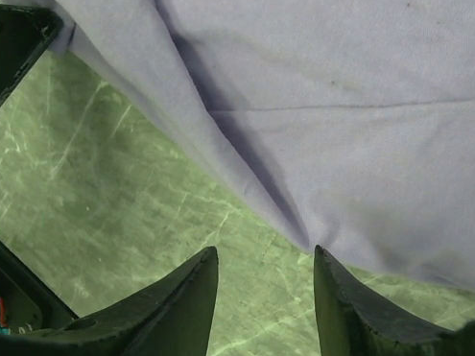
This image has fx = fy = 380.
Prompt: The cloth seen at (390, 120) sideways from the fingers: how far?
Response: It's 5.8 cm to the right.

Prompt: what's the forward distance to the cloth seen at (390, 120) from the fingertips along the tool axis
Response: Estimated 6.6 cm.

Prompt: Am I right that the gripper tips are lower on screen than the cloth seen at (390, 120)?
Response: Yes.

